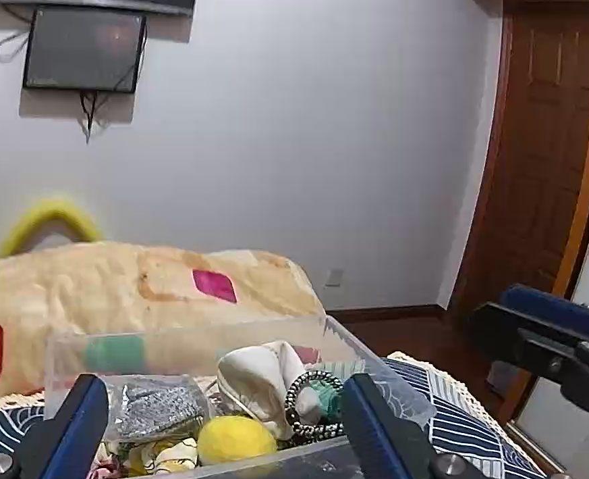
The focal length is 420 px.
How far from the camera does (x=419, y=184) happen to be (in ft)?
6.898

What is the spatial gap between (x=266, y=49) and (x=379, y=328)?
4.892ft

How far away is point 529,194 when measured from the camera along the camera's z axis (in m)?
1.923

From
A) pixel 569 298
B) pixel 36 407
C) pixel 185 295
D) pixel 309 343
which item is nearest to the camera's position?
pixel 36 407

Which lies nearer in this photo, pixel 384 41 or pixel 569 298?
pixel 569 298

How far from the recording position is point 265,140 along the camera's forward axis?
1.633 meters

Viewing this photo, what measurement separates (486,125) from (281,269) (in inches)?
72.45

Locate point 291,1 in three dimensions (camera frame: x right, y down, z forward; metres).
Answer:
(0.022, -0.965, 1.494)

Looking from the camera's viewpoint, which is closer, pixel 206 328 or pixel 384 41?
pixel 206 328

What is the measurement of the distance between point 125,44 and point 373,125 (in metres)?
1.132

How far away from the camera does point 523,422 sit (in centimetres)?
128.8

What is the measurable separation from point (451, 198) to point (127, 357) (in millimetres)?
2241

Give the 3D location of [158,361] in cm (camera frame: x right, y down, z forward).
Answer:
(-11.2, 10.2, 32.2)

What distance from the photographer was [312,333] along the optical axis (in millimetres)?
392

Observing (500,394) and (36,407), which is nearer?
(36,407)

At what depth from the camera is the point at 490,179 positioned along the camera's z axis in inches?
85.09

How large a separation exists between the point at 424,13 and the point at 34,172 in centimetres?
190.4

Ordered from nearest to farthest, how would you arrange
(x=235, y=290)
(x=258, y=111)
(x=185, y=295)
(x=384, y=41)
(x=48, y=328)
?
(x=48, y=328), (x=185, y=295), (x=235, y=290), (x=258, y=111), (x=384, y=41)

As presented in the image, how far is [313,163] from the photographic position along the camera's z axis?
177.0 cm

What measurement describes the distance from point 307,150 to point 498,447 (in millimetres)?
1533

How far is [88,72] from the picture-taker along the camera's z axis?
1170 millimetres

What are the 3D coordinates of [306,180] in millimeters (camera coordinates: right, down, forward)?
(55, -255, 1777)

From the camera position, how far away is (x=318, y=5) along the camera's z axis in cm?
155.3
